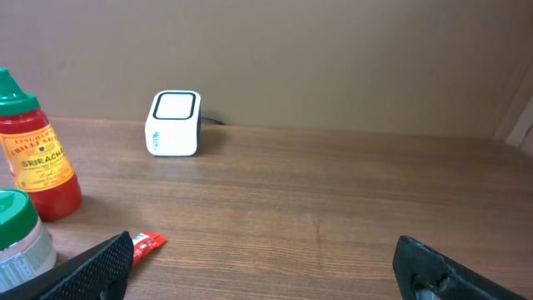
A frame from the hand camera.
1. If the white scanner were pushed straight away from the barcode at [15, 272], which way would it move from the camera's view, right or left?
Right
2. On the horizontal interval spanning the centers of the barcode and the thin red packet at [148, 241], which end, left or right, is the thin red packet at [148, 241] at?
Right
3. If the white scanner and the red sauce bottle at [43, 174] were both pushed leftward across the camera's view, which of the red sauce bottle at [43, 174] or the white scanner would be in the lead?
The red sauce bottle
4. If someone named the wrong side of the red sauce bottle at [43, 174] for the thin red packet at [148, 241] from the camera's view, which side would the error say: left or right?
Left
5. Which of the barcode or the white scanner would a ball rolled straight from the camera at constant speed hit first, if aimed at each in turn?
The barcode
